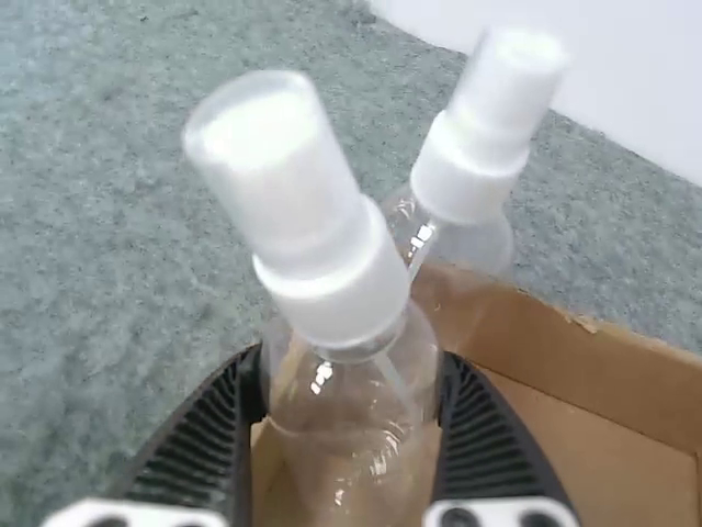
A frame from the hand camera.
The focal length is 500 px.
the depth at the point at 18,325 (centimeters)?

Approximately 22.0 cm

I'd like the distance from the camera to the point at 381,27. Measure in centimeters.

Approximately 38.6 cm

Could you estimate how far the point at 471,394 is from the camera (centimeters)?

Approximately 11.2 cm

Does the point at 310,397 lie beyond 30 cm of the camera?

No

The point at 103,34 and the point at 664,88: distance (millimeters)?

Approximately 364 mm

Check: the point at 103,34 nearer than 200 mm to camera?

No

